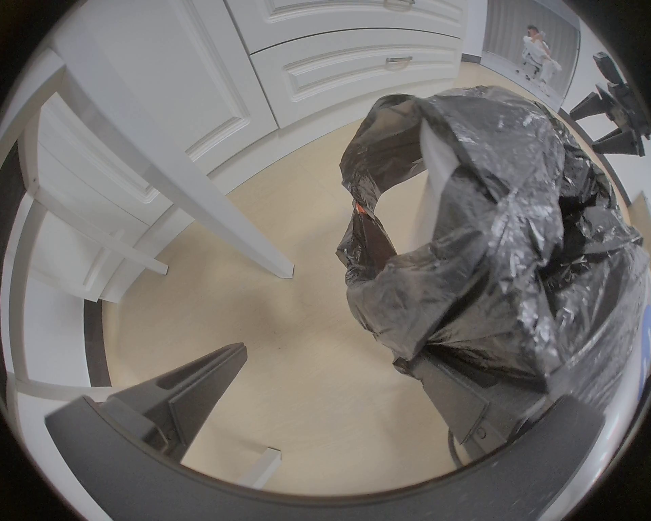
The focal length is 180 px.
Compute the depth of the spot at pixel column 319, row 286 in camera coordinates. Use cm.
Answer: approx. 29.2cm
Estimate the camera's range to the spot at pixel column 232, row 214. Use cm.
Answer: approx. 15.0cm
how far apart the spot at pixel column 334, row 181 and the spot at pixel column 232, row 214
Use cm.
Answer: approx. 27.7cm
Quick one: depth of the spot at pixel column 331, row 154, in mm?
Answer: approx. 402mm
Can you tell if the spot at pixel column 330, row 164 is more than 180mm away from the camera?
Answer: yes
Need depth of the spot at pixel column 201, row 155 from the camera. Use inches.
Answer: approx. 11.6in
